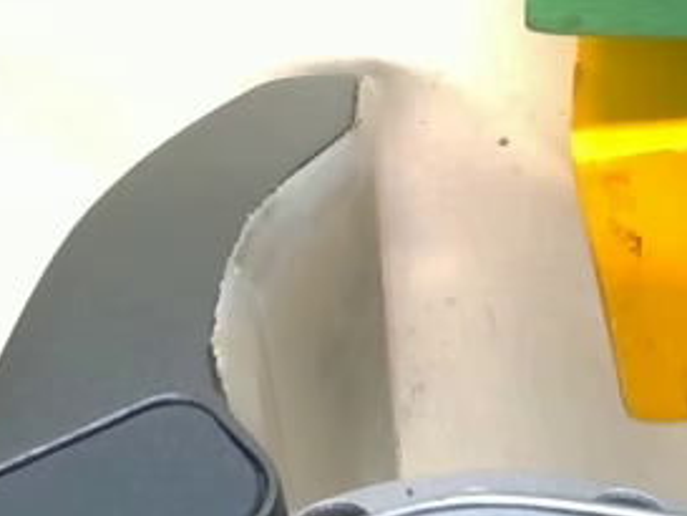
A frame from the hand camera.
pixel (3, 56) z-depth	15.6 centimeters
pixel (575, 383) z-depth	17.4 centimeters
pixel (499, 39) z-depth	13.5 centimeters
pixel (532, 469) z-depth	19.1 centimeters
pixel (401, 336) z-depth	17.6 centimeters
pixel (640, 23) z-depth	8.9 centimeters
